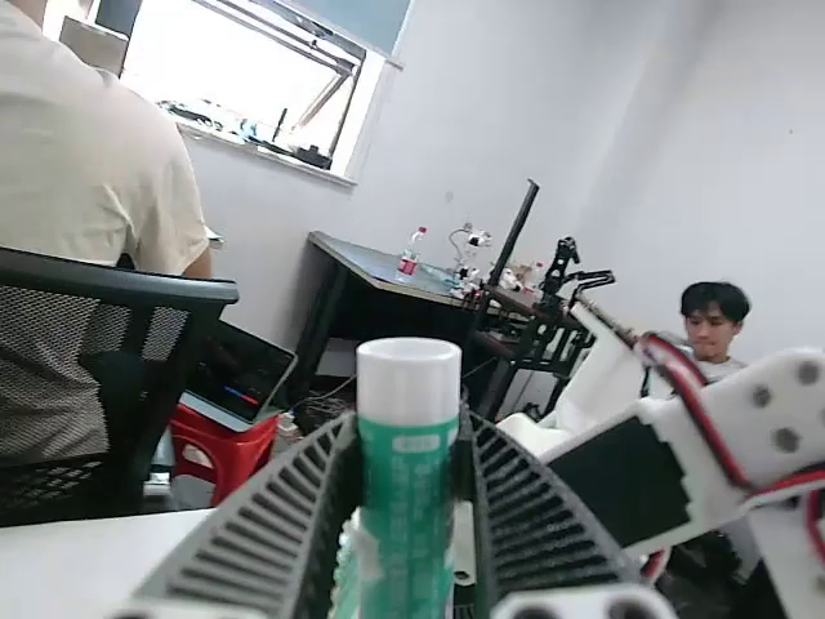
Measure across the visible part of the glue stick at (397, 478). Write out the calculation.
Physical size ≈ 1.7 cm
Endpoints: (365, 478), (449, 478)
Apparent size = 449 - 365 = 84 px
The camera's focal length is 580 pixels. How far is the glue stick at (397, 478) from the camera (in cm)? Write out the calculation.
Depth = focal length · physical size / apparent size = 580 · 1.7 / 84 = 11.7 cm
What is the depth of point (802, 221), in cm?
240.4
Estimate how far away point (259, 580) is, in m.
0.080
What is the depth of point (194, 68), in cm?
221.2
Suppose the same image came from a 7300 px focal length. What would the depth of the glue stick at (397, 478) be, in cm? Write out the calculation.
Depth = focal length · physical size / apparent size = 7300 · 1.7 / 84 = 147.7 cm
